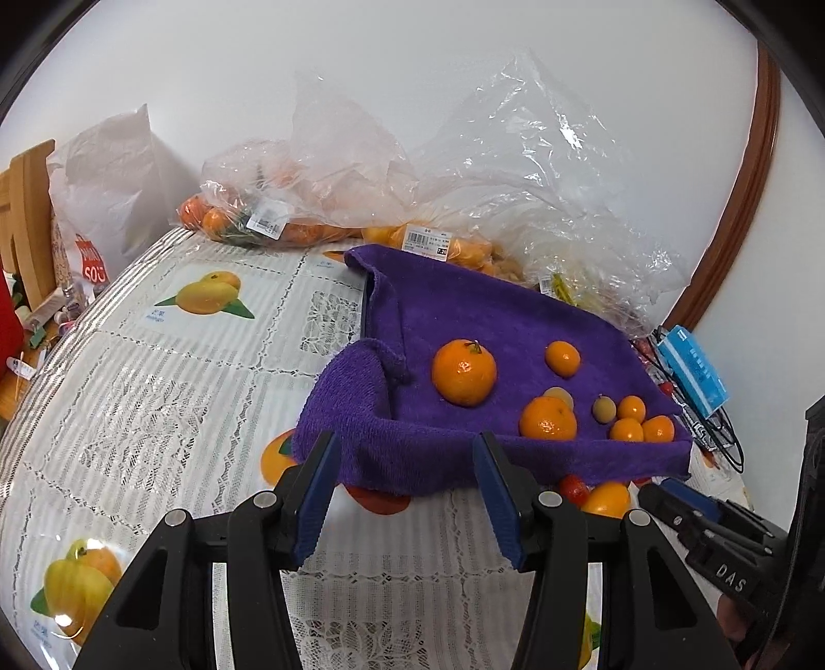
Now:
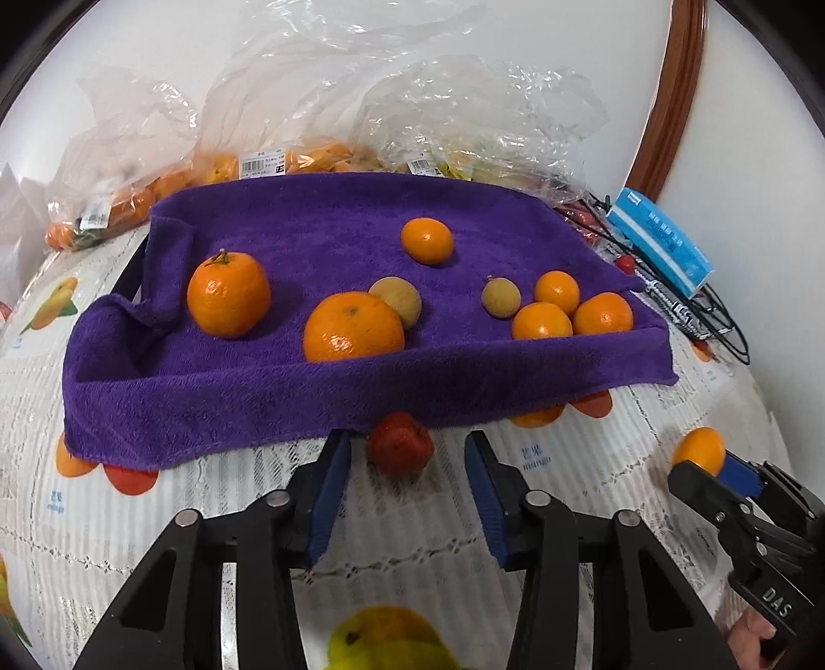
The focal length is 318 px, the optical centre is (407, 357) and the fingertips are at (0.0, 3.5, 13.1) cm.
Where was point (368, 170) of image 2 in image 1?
[518, 283]
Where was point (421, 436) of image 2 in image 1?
[586, 491]
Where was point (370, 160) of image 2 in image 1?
[515, 270]
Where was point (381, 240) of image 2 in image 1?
[527, 347]
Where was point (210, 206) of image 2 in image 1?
[398, 271]
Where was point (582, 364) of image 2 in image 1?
[645, 459]
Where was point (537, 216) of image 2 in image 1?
[620, 347]
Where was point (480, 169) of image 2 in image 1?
[588, 300]
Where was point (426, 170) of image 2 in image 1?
[549, 289]
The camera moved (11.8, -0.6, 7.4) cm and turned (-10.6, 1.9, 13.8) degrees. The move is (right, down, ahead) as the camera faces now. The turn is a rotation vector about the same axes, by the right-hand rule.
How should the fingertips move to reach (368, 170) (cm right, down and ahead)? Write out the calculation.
Match in image 1: (518, 283)
Lens distortion: too large to triangulate
Depth ≈ 26.3 cm
Right of the camera ≈ -3.7 cm
Down from the camera ≈ -17.8 cm
From the fingertips = (right, down, depth) − fingertips = (-3.7, -17.8, 26.3) − (0.0, 3.5, 13.1) = (-3.7, -21.3, 13.2) cm
Is that point where the fingertips would close? no
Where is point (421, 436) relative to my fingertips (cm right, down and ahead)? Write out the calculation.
Match in image 1: (586, 491)
Lens distortion: too large to triangulate
Depth ≈ 11.2 cm
Right of the camera = (x − centre x) × depth ÷ focal length = (421 − 407) × 11.2 ÷ 318 = 0.5 cm
Down from the camera = (y − centre y) × depth ÷ focal length = (436 − 357) × 11.2 ÷ 318 = 2.8 cm
From the fingertips = (right, down, depth) − fingertips = (0.5, 2.8, 11.2) − (0.0, 3.5, 13.1) = (0.5, -0.7, -1.9) cm
Is that point where the fingertips would close? maybe
